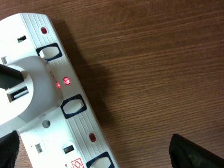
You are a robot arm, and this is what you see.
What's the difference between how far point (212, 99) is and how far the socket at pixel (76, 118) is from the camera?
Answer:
Roughly 2.6 cm.
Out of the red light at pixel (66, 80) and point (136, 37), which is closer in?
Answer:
The red light at pixel (66, 80).
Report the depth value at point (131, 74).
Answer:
Roughly 15.9 cm.
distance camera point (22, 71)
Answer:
Roughly 9.9 cm.
